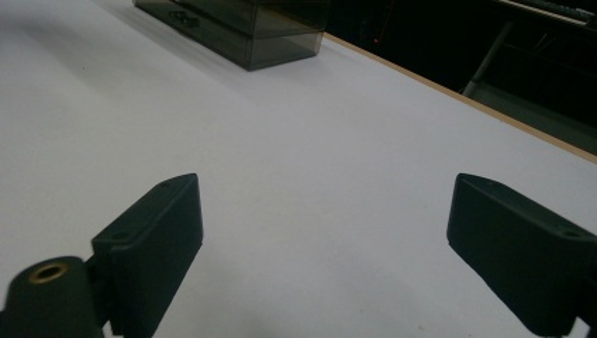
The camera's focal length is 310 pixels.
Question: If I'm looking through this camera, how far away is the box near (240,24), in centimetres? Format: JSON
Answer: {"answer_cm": 31.8}

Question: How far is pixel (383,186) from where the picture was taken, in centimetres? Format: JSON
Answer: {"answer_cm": 23.0}

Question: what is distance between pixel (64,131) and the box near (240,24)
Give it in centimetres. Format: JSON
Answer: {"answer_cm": 19.7}

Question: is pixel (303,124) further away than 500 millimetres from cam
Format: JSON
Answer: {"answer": false}

